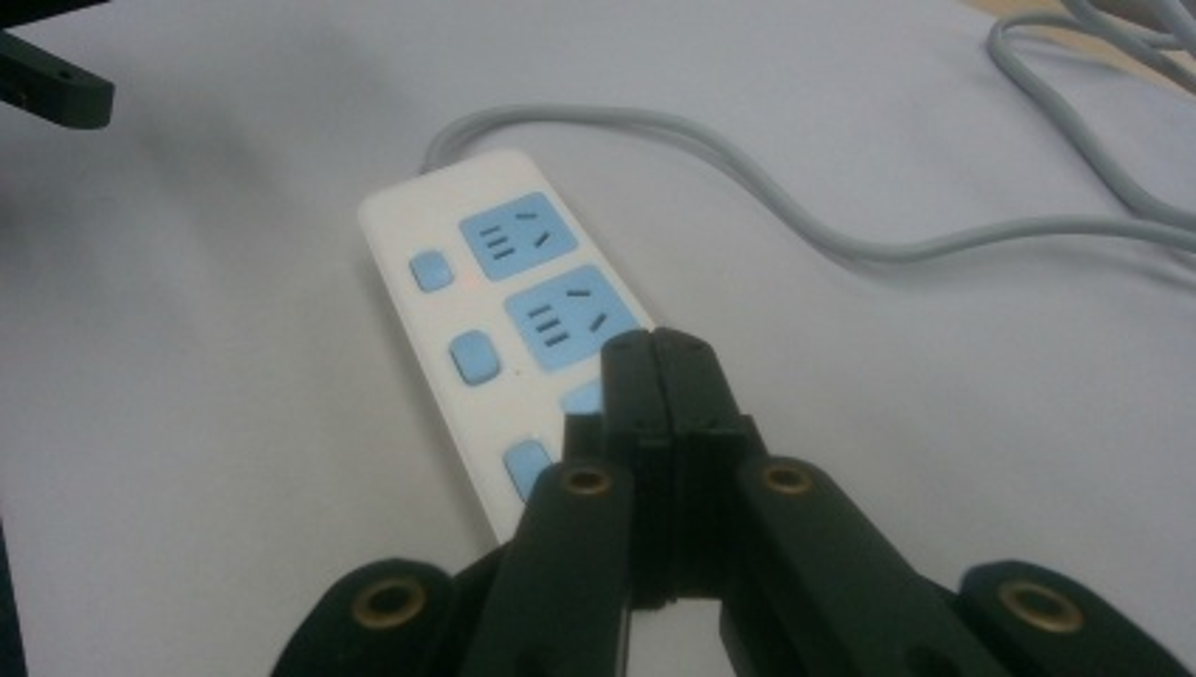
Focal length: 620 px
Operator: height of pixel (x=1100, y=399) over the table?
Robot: 0.0 in
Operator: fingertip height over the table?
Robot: 3.6 in
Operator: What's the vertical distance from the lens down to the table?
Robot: 7.4 in
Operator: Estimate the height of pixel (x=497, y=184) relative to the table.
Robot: 1.1 in
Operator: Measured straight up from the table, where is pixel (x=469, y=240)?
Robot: 1.1 in
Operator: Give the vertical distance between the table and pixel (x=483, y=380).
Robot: 1.2 in
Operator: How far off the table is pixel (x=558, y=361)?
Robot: 1.2 in
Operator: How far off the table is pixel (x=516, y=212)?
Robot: 1.1 in
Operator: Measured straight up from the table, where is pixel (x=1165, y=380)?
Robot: 0.0 in
